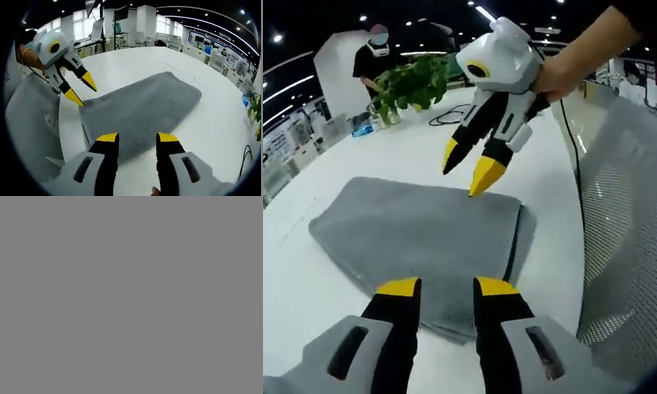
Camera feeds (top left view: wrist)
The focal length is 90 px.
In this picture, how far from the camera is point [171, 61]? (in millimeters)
532
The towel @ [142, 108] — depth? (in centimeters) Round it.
22
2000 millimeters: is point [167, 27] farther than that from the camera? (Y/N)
Y
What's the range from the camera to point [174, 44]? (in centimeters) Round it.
230
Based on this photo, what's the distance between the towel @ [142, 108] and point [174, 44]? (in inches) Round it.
117
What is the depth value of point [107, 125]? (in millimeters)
184
